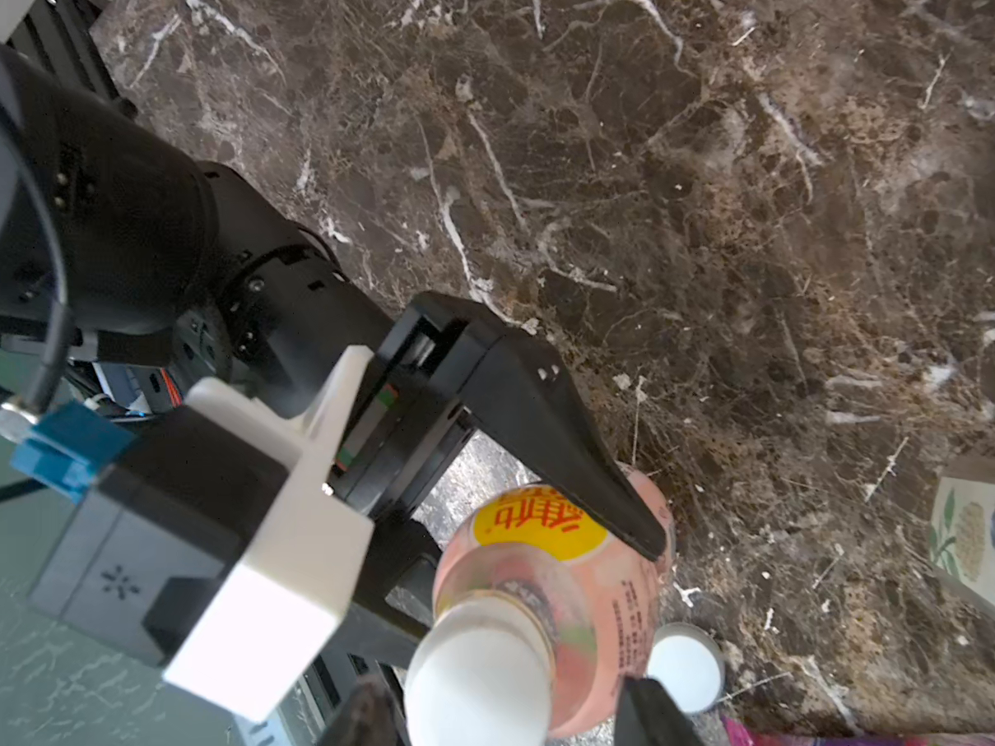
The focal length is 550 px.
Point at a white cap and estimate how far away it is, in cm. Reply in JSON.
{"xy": [477, 683], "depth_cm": 11.0}
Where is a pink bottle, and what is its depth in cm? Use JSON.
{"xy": [543, 598], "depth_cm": 13.5}
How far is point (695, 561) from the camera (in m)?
0.299
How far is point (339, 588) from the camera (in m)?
0.097
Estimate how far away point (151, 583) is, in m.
0.090
